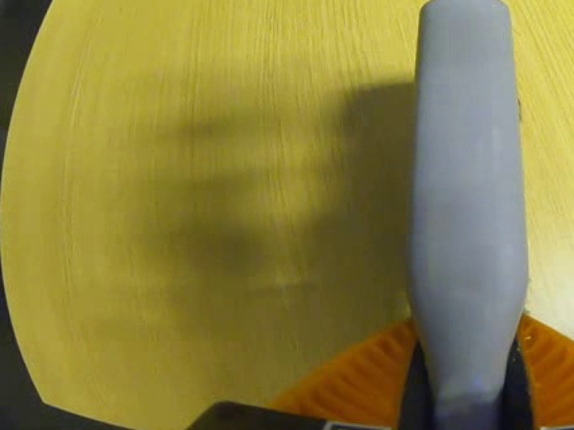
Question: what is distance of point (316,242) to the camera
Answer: around 23.5 centimeters

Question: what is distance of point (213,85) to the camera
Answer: around 27.8 centimeters

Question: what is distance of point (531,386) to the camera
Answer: around 9.3 centimeters

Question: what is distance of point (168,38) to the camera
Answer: around 30.4 centimeters

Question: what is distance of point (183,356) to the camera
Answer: around 24.8 centimeters

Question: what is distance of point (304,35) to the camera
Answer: around 26.3 centimeters

